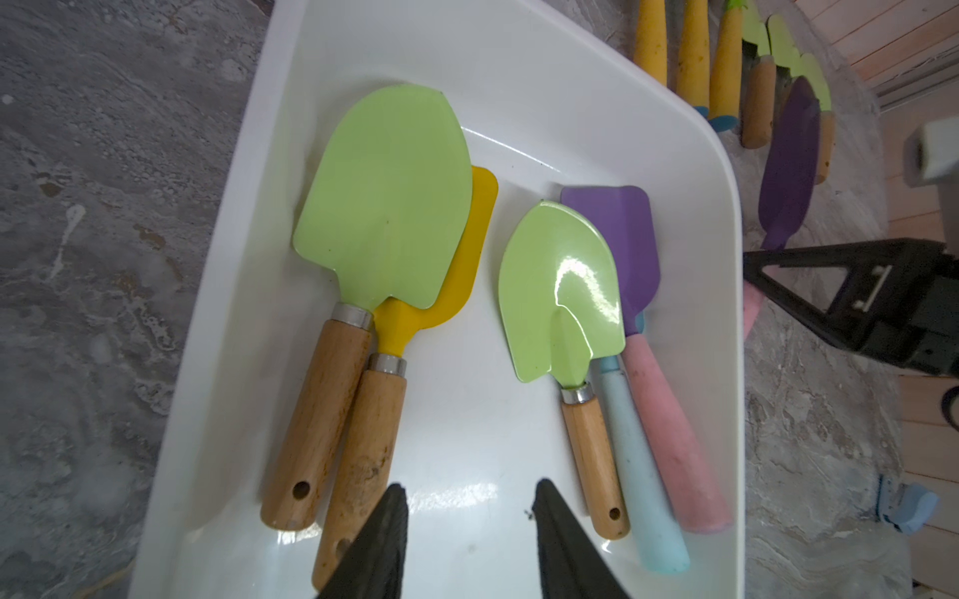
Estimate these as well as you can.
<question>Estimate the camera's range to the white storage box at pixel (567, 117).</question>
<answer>7.8 inches.</answer>
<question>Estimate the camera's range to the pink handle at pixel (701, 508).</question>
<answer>6.7 inches.</answer>
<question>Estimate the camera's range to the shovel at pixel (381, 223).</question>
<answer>6.0 inches.</answer>
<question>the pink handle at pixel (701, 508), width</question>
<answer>0.9 inches.</answer>
